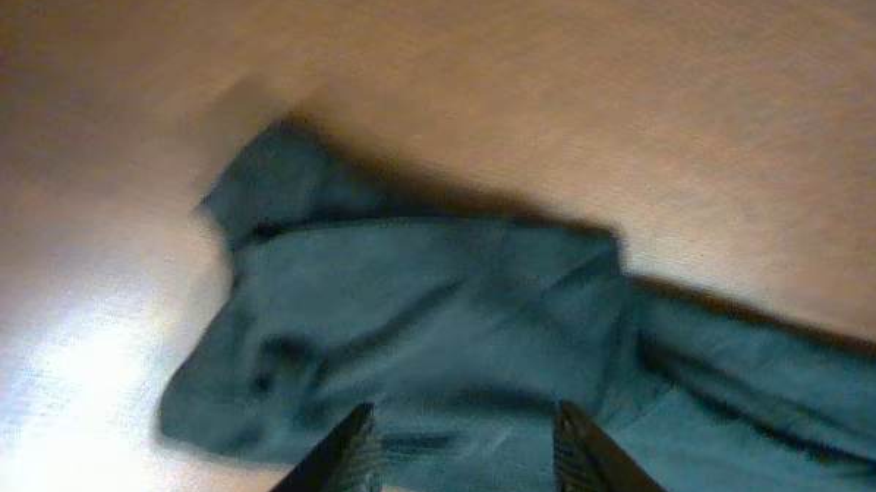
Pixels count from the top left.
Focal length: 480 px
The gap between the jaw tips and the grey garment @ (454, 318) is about 16 centimeters.
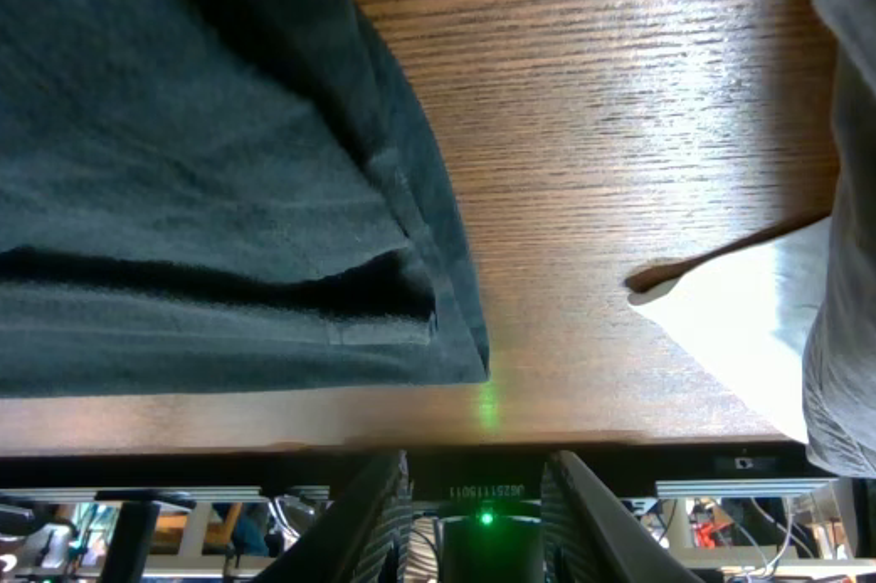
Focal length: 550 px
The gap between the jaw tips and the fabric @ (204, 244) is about 8 centimeters.
